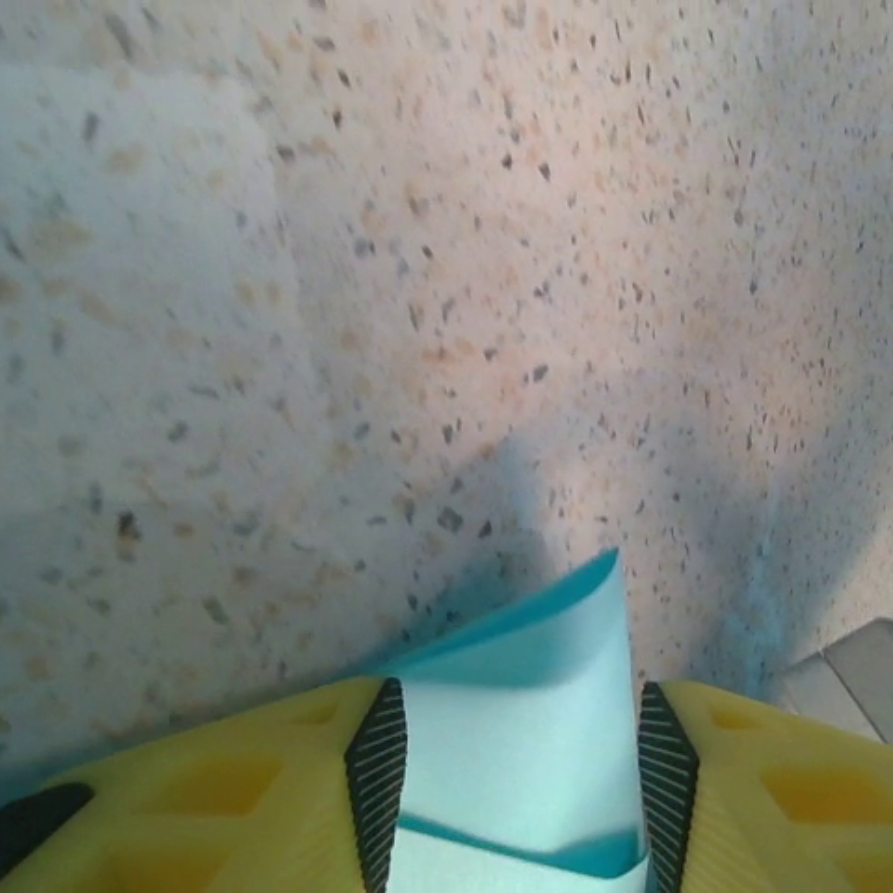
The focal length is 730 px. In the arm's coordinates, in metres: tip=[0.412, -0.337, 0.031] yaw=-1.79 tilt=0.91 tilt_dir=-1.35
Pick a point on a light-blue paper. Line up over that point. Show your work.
Light-blue paper: pixel (521, 698)
Spot straight below the gripper: (440, 676)
Error right in the image ≈ 0.014 m
Error up in the image ≈ -0.008 m
Image right, in the arm's axes = (cos(yaw), sin(yaw)) = (cos(-1.79), sin(-1.79)) = (-0.217, -0.976)
Image up, in the arm's axes = (-sin(yaw), cos(yaw)) = (0.976, -0.217)
Move = error right · image right + error up · image up = 0.014 · (-0.217, -0.976) + (-0.008) · (0.976, -0.217) = (-0.011, -0.012) m
Goal = tip + move = (0.412, -0.337) + (-0.011, -0.012) = (0.401, -0.349) m
Length of the move = √((-0.011)² + (-0.012)²) = 0.016 m
Lined up before the move (within 0.02 m)? 0.016 < 0.02, so yes
